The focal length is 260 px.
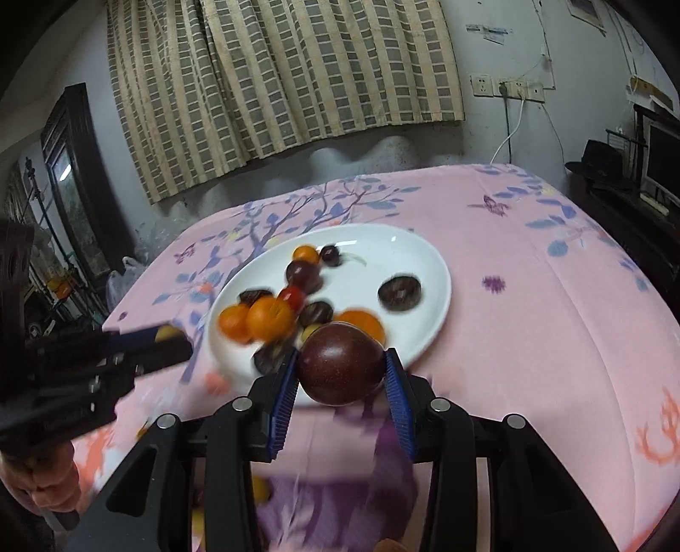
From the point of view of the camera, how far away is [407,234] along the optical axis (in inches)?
11.63

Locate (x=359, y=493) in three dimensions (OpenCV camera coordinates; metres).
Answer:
(0.011, 0.131, 0.130)

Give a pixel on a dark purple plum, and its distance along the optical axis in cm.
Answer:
(340, 370), 10.2 cm

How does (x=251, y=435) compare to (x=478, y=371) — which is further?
(x=478, y=371)

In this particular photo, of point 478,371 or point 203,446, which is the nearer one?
point 203,446

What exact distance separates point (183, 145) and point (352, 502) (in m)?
1.274

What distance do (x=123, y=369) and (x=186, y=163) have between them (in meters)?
1.160

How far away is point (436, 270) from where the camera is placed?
0.795 feet

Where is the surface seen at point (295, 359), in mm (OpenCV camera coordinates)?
(-21, 31, 113)

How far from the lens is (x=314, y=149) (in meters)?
0.903

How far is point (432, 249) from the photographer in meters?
0.260

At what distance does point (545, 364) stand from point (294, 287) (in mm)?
244

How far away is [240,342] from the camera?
0.245 m

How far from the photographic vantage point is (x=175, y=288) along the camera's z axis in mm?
399

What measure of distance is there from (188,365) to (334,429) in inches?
7.61

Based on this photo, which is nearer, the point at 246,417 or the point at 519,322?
the point at 246,417

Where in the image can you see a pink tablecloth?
(531, 297)

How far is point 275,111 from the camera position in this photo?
0.708m

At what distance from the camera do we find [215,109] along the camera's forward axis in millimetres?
655
